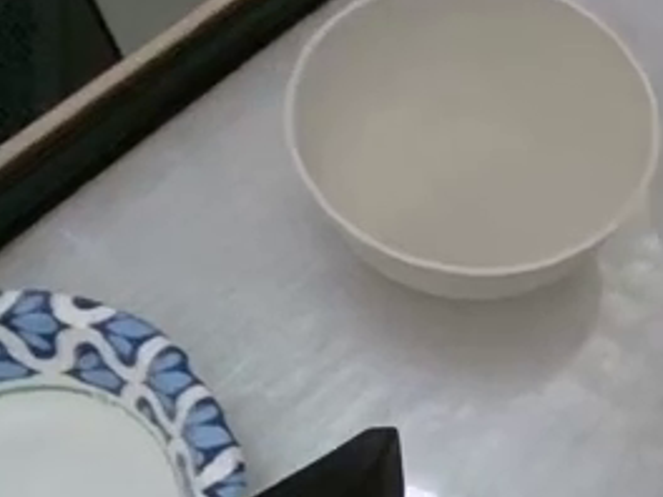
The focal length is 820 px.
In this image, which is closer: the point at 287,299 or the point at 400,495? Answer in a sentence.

Comparing the point at 287,299 with the point at 400,495, the nearer to the camera is the point at 400,495.

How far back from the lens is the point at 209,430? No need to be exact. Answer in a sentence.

Judging by eye, the point at 209,430 is 317 mm from the camera.

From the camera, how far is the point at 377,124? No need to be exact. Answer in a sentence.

Measured from the camera, the point at 377,124 is 379 mm away.

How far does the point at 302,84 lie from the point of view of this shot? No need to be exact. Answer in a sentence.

The camera is separated from the point at 302,84 by 345 mm.

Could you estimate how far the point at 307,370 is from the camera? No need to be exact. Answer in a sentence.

The distance from the camera to the point at 307,370 is 357 mm.

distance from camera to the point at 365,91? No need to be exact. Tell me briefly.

The point at 365,91 is at a depth of 372 mm.

